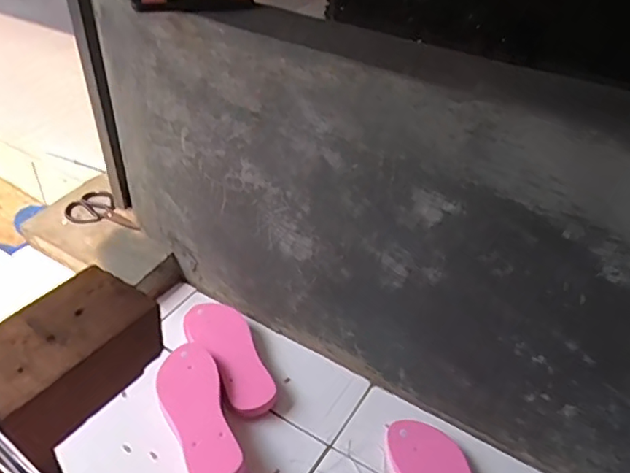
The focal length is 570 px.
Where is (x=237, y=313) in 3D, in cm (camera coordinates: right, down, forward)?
(-14.0, 13.8, 102.4)

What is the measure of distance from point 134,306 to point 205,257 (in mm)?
758

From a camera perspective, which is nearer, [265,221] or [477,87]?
[477,87]

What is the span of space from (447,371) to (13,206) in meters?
1.252

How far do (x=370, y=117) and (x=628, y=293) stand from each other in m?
0.349

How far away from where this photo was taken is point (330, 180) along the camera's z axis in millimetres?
781

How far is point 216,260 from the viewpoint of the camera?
3.372 feet

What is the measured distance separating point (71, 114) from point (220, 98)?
2.245 ft

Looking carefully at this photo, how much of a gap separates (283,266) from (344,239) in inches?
5.91

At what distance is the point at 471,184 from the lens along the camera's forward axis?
657mm

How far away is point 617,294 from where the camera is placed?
622mm

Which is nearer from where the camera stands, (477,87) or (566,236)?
(566,236)

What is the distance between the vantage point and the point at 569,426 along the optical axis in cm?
74.7

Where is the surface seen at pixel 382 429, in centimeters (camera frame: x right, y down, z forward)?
(10.3, 29.5, 87.0)

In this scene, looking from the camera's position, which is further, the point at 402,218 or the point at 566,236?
the point at 402,218

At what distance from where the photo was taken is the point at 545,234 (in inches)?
25.05

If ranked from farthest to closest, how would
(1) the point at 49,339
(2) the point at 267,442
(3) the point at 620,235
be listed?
1. (2) the point at 267,442
2. (3) the point at 620,235
3. (1) the point at 49,339

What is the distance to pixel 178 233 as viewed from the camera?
1.051m

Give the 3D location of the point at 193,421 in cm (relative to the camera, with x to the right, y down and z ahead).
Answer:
(-17.6, 26.8, 82.6)

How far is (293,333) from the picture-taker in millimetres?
1008

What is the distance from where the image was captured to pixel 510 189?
2.073 ft

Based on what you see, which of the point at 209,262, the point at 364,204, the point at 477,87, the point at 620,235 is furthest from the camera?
the point at 209,262

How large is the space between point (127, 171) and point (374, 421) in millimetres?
619
